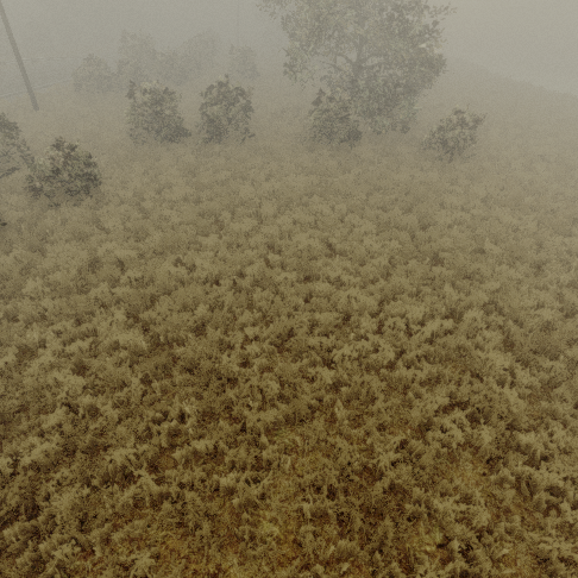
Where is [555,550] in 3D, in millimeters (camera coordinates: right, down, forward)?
(3531, 3451, 4753)

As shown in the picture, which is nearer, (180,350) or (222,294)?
(180,350)

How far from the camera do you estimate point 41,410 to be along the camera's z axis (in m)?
7.44

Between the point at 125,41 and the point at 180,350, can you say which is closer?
the point at 180,350

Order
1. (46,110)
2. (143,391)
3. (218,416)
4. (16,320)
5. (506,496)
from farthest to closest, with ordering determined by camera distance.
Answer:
(46,110), (16,320), (143,391), (218,416), (506,496)

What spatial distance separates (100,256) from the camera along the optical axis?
1130cm

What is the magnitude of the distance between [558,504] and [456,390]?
230cm

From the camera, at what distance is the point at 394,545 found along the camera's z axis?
5.31 metres

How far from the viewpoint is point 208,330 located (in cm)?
878

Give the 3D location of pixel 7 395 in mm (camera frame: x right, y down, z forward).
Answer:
(-5084, 1943, 7284)

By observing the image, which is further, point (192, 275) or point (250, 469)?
point (192, 275)

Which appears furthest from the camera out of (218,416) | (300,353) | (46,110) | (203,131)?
(46,110)

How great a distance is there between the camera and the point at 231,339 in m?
8.62

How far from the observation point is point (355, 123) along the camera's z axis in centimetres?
1868

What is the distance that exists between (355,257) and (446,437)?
19.2 feet

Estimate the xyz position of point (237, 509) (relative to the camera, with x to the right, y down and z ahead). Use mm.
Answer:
(-762, 3328, 5770)

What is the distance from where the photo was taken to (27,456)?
6.49 metres

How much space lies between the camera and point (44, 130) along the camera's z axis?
70.1ft

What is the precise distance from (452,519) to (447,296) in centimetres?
528

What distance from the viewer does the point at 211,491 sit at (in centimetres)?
612

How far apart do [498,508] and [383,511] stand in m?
1.83
